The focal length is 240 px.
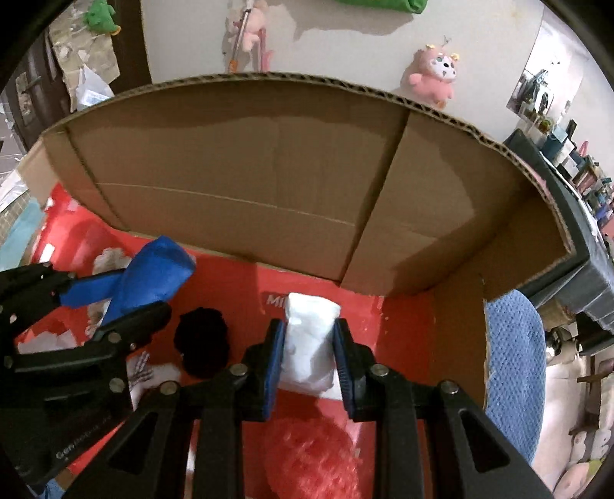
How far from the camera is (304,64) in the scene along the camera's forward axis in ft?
1.273

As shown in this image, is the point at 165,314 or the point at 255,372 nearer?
the point at 255,372

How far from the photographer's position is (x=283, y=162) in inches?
3.63

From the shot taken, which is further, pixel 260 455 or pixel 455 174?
pixel 260 455

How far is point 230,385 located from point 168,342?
10.1 cm

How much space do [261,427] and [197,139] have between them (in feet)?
0.555

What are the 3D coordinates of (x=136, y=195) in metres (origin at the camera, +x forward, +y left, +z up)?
(0.132, 0.125, 0.052)

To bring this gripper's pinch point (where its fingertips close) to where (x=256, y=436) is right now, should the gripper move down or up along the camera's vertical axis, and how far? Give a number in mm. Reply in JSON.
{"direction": "down", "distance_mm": 75}

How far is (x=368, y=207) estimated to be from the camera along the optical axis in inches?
4.09

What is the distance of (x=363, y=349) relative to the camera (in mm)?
95

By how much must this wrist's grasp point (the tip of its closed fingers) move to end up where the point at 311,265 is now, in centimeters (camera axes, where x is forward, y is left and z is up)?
(3.2, -0.2, 3.7)

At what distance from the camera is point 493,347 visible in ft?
0.535

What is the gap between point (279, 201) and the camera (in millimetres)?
114

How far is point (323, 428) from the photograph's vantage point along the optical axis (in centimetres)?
13.0

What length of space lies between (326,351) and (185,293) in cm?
11.7

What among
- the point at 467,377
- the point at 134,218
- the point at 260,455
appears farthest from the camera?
the point at 134,218

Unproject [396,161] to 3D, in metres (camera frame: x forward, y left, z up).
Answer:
(0.078, -0.034, 0.040)

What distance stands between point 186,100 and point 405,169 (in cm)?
9.2

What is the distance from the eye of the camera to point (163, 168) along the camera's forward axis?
106mm

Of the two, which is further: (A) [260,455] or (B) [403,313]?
(B) [403,313]

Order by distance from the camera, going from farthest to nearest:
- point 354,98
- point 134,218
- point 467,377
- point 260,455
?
1. point 134,218
2. point 260,455
3. point 467,377
4. point 354,98

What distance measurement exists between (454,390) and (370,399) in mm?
31

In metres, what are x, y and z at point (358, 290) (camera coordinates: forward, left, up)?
(0.172, -0.038, -0.018)

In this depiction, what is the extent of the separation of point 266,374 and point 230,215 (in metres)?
0.094

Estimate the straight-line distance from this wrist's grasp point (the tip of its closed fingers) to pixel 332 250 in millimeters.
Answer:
49

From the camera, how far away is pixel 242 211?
0.128 metres

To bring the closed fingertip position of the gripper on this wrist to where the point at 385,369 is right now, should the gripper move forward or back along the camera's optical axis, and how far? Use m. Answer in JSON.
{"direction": "back", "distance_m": 0.049}
